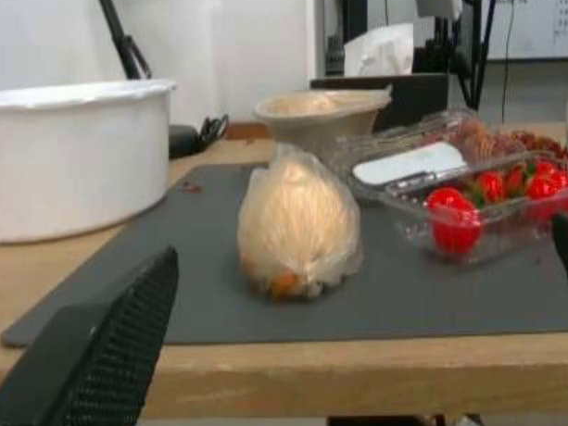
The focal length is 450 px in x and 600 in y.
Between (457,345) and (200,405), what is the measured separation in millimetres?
131

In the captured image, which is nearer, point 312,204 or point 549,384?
point 549,384

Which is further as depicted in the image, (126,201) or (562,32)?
(562,32)

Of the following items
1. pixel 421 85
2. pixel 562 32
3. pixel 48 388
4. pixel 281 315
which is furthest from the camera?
pixel 562 32

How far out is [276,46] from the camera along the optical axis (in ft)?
2.61

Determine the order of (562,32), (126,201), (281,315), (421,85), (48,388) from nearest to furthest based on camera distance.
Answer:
(48,388)
(281,315)
(126,201)
(421,85)
(562,32)

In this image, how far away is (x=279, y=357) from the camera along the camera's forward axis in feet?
0.75

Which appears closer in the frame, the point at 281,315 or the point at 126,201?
the point at 281,315

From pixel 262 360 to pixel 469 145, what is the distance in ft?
1.16

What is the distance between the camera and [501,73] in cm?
261.5

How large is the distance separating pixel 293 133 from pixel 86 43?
591 mm

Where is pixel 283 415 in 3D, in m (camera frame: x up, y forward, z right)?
(-0.076, 0.227, 0.000)

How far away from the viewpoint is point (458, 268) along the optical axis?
29.8cm

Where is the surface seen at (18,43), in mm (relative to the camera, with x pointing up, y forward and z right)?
(242, 893, -501)

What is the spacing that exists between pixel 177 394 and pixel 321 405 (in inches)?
2.82

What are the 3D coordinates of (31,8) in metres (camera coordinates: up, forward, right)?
(0.287, 0.877, -0.468)

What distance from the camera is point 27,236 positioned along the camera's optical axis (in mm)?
402

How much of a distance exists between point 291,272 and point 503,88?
277.8 cm

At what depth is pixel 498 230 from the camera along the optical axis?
299 millimetres

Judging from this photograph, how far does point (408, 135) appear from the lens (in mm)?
480

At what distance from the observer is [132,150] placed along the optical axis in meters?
0.42

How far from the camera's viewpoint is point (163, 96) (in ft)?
1.46

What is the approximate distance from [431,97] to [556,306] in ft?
1.73
